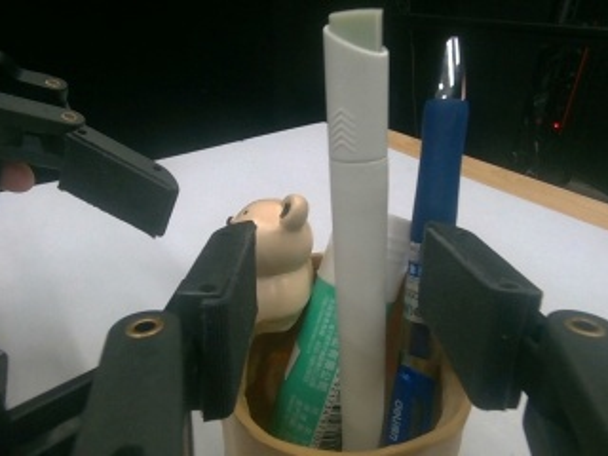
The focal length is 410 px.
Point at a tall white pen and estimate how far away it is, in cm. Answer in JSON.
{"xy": [356, 54], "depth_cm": 7.6}
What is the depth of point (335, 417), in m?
0.12
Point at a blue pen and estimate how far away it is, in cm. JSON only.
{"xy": [409, 418], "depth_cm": 11.3}
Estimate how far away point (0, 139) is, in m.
0.13
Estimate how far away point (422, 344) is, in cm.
11.5
